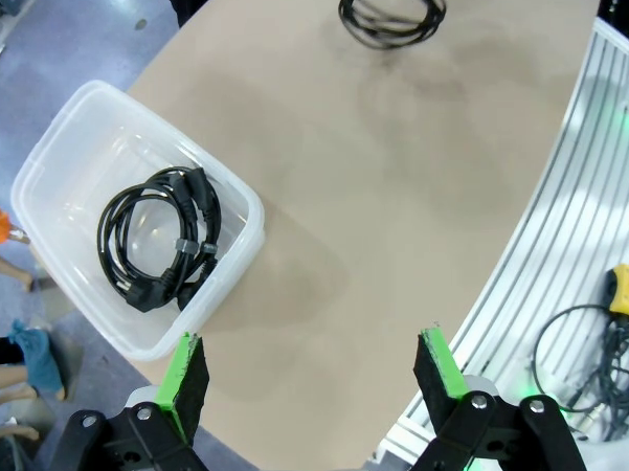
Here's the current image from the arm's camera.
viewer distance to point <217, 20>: 0.548 metres
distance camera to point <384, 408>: 0.402 metres
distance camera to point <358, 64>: 0.497 metres
